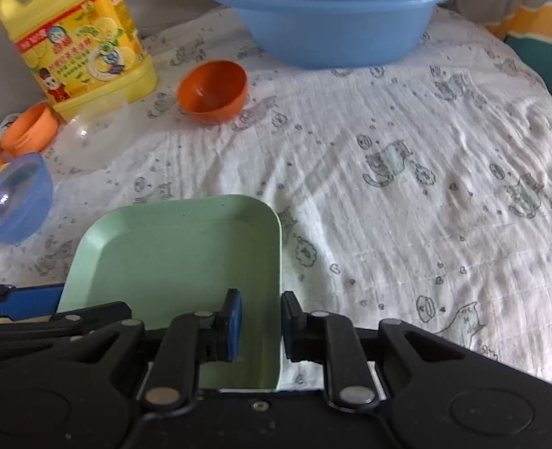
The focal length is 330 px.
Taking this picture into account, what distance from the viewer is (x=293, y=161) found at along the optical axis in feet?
0.820

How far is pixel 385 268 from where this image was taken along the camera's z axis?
18.7cm

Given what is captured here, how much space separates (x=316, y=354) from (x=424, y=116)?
229 mm

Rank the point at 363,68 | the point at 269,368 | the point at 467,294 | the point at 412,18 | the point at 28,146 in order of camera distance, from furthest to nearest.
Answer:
the point at 28,146 > the point at 363,68 > the point at 412,18 > the point at 467,294 > the point at 269,368

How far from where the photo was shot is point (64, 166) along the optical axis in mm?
316

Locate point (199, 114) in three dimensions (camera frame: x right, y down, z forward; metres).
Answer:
(-0.064, -0.094, 0.265)

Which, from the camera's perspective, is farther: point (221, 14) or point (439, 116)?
point (221, 14)

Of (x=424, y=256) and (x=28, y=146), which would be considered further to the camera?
(x=28, y=146)

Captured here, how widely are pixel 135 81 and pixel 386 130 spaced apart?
0.286 meters

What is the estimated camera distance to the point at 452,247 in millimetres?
184

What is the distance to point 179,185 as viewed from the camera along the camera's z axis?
26.2 cm

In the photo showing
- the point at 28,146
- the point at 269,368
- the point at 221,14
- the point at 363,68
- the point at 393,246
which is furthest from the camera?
the point at 221,14

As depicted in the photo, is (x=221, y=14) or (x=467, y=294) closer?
(x=467, y=294)

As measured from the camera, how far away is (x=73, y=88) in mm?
324

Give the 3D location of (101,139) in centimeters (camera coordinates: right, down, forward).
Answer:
(-19.1, -9.4, 32.0)

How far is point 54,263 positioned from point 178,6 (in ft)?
1.271

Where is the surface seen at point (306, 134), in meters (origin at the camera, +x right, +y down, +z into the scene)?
(0.025, -0.073, 0.264)

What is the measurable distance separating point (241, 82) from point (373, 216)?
0.549 feet

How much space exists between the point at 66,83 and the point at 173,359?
0.394 meters

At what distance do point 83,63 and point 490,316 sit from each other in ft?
1.447

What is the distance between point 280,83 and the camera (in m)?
0.308

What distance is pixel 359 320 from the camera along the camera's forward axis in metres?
0.170

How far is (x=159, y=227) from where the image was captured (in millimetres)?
194
